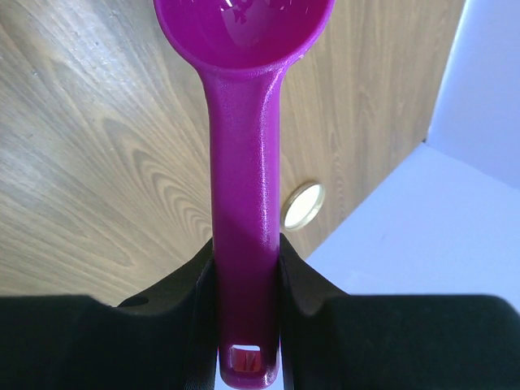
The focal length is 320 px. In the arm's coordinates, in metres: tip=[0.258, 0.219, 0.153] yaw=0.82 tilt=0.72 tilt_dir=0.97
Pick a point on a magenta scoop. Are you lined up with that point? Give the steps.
Magenta scoop: pixel (240, 44)
Spot straight below the gripper: (122, 121)
Gap right in the picture ≈ 0.003 m
Gap up in the picture ≈ 0.086 m
Picture right, in the arm's axes = (cos(yaw), sin(yaw)) = (cos(0.82), sin(0.82)) = (0.682, 0.731)
Picture up, in the arm's axes = (-sin(yaw), cos(yaw)) = (-0.731, 0.682)
Move = gap right × picture right + gap up × picture up = 0.003 × (0.682, 0.731) + 0.086 × (-0.731, 0.682) = (-0.061, 0.061) m
New position = tip + move = (0.258, 0.219) + (-0.061, 0.061) = (0.197, 0.280) m
Distance to move = √((-0.061)² + 0.061²) = 0.086 m
Lined up (within 0.02 m)? 0.086 ≥ 0.02, so no
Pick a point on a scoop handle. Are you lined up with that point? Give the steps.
Scoop handle: pixel (242, 101)
Spot straight below the gripper: (122, 121)
Gap right in the picture ≈ -0.005 m (measured parallel to the ground, though from here the point appears right of the landing spot)
Gap up in the picture ≈ 0.074 m
Picture right, in the arm's axes = (cos(yaw), sin(yaw)) = (cos(0.82), sin(0.82)) = (0.682, 0.731)
Picture up, in the arm's axes = (-sin(yaw), cos(yaw)) = (-0.731, 0.682)
Move = gap right × picture right + gap up × picture up = -0.005 × (0.682, 0.731) + 0.074 × (-0.731, 0.682) = (-0.058, 0.047) m
New position = tip + move = (0.258, 0.219) + (-0.058, 0.047) = (0.200, 0.266) m
Distance to move = √((-0.058)² + 0.047²) = 0.075 m
Lined up (within 0.02 m)? 0.075 ≥ 0.02, so no
